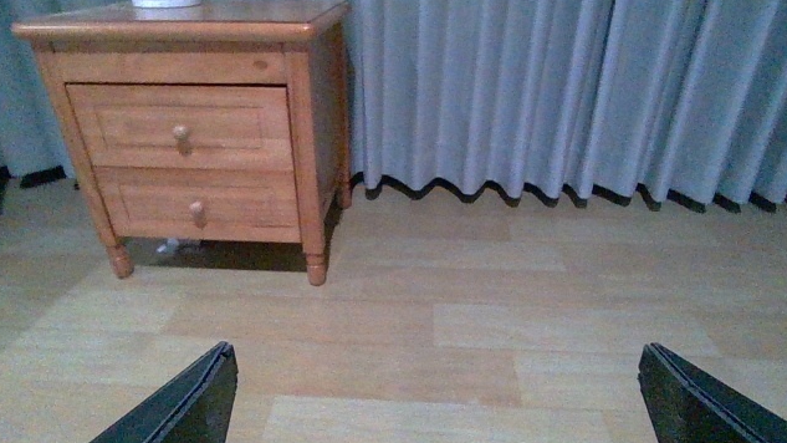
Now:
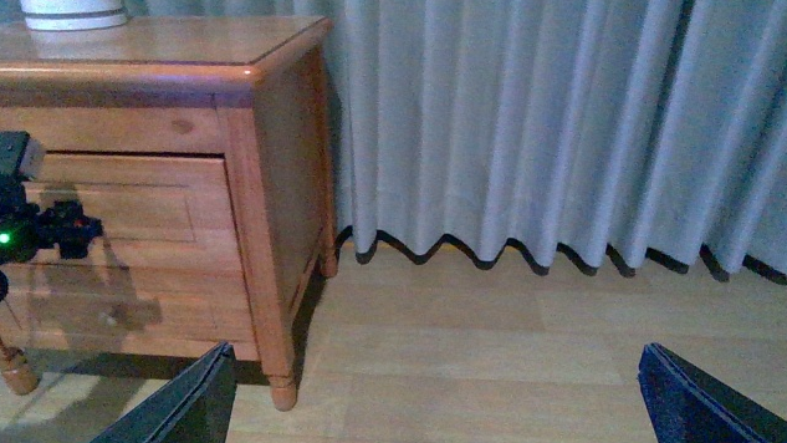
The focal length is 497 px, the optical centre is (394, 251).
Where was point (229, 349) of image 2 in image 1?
on the gripper
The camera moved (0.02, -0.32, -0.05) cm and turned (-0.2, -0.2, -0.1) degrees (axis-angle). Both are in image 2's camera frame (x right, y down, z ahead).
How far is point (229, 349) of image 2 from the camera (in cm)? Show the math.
In image 1: it moves with the camera, so can't triangulate
Estimated depth ≈ 10.0 cm
